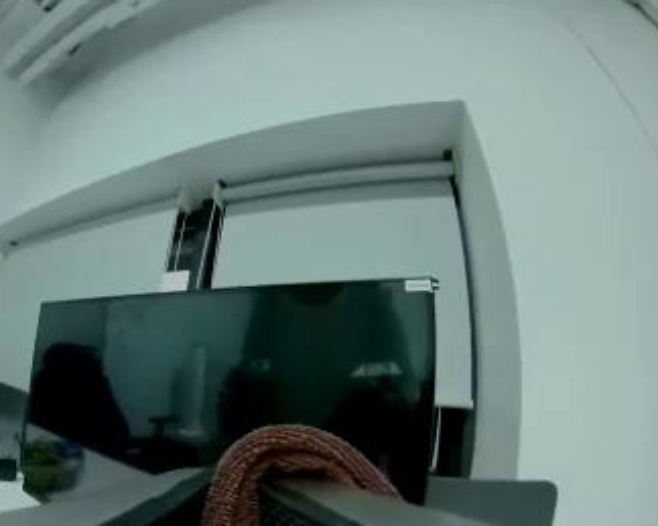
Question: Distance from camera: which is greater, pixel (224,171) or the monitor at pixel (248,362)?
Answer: pixel (224,171)

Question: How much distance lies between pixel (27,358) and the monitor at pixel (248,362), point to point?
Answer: about 126.2 cm

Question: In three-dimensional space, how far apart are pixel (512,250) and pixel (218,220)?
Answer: about 81.3 cm

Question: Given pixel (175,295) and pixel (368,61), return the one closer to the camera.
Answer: pixel (175,295)

